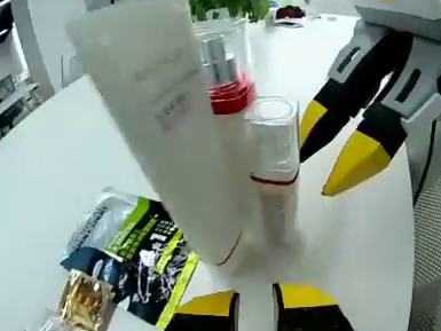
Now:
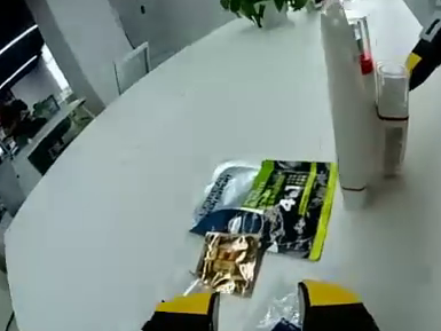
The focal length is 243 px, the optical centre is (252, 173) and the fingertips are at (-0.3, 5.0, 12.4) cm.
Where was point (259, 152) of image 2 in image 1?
[142, 186]
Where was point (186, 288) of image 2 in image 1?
[43, 325]
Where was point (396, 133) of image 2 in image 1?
[276, 199]
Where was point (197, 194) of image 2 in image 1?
[78, 221]
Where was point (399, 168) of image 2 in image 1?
[285, 239]
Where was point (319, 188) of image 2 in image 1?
[185, 244]
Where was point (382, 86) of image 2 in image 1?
[248, 134]
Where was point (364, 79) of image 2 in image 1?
[219, 121]
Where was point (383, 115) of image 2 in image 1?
[253, 173]
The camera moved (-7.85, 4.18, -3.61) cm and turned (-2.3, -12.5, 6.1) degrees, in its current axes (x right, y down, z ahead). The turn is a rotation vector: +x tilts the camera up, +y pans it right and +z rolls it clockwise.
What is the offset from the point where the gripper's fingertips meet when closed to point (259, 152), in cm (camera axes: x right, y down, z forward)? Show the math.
Same point in image 1: (142, 186)
Lens distortion: too large to triangulate
Depth: about 33.0 cm
Right of the camera = (x - centre x) * depth / focal length = (259 - 252) * 33.0 / 243 = 1.0 cm
Down from the camera = (y - centre y) * depth / focal length = (152 - 173) * 33.0 / 243 = -2.9 cm
From the fingertips = (right, down, depth) - fingertips = (1.0, -2.9, 33.0) - (-0.3, 5.0, 12.4) = (1.3, -7.9, 20.6) cm
Between the fingers? no
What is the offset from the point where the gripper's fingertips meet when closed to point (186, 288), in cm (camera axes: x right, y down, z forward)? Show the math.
Same point in image 1: (43, 325)
Lens distortion: too large to triangulate
Depth: about 22.0 cm
Right of the camera: about -6.7 cm
Down from the camera: about 11.7 cm
From the fingertips = (right, down, depth) - fingertips = (-6.7, 11.7, 22.0) - (-0.3, 5.0, 12.4) = (-6.4, 6.7, 9.6) cm
Between the fingers? no
